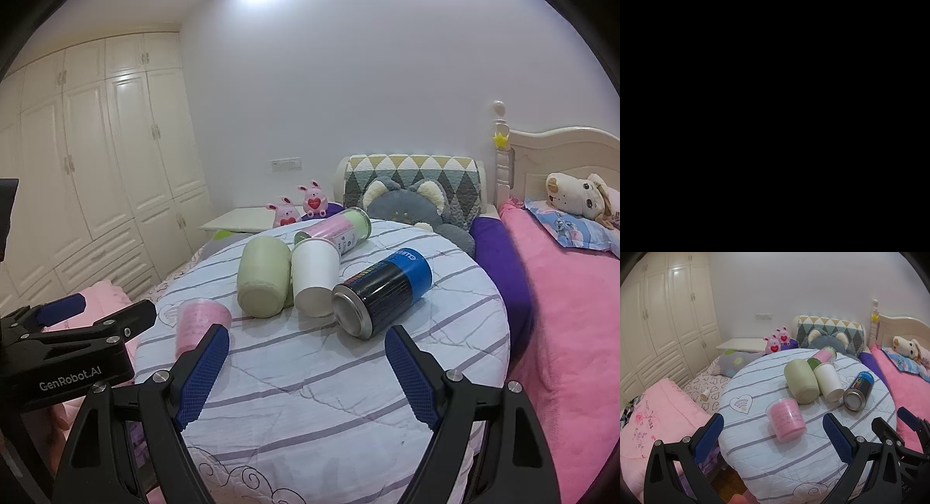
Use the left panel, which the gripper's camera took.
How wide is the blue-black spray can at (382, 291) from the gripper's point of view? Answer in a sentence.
The estimated width of the blue-black spray can at (382, 291) is 6.3 centimeters.
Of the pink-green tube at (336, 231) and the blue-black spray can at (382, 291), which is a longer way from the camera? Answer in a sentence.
For the pink-green tube at (336, 231) versus the blue-black spray can at (382, 291), the deeper object is the pink-green tube.
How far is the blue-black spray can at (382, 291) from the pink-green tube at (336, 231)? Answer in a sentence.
The estimated distance from the pink-green tube at (336, 231) to the blue-black spray can at (382, 291) is 17.8 centimeters.
